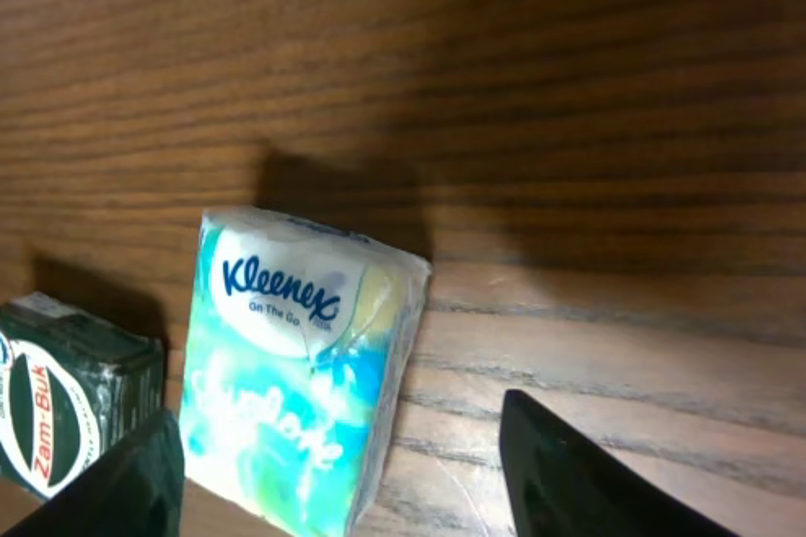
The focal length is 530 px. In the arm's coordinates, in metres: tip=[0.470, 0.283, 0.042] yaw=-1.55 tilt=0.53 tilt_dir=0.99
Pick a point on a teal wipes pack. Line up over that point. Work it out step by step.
Teal wipes pack: at (308, 298)
Spot straight below the gripper: (371, 403)
Gap right in the picture ≈ -0.014 m
Gap up in the picture ≈ 0.023 m
Picture right, in the arm's axes = (cos(yaw), sin(yaw)) = (cos(-1.55), sin(-1.55)) = (0.021, -1.000)
Picture up, in the arm's axes = (-sin(yaw), cos(yaw)) = (1.000, 0.021)
Move = gap right × picture right + gap up × picture up = -0.014 × (0.021, -1.000) + 0.023 × (1.000, 0.021) = (0.023, 0.014) m
Target = tip + move = (0.470, 0.283) + (0.023, 0.014) = (0.493, 0.297) m
Length of the move = √(0.023² + 0.014²) = 0.027 m
Lined up before moving (within 0.02 m)? 0.027 ≥ 0.02, so no
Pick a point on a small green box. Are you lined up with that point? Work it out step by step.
Small green box: at (74, 373)
Spot straight below the gripper: (371, 403)
Gap right in the picture ≈ -0.096 m
Gap up in the picture ≈ -0.009 m (measured in the arm's xy plane; from this camera angle, the point appears above the landing spot)
Picture right, in the arm's axes = (cos(yaw), sin(yaw)) = (cos(-1.55), sin(-1.55)) = (0.021, -1.000)
Picture up, in the arm's axes = (-sin(yaw), cos(yaw)) = (1.000, 0.021)
Move = gap right × picture right + gap up × picture up = -0.096 × (0.021, -1.000) + (-0.009) × (1.000, 0.021) = (-0.011, 0.096) m
Target = tip + move = (0.470, 0.283) + (-0.011, 0.096) = (0.459, 0.379) m
Length of the move = √((-0.011)² + 0.096²) = 0.097 m
Lined up (within 0.02 m)? 0.097 ≥ 0.02, so no
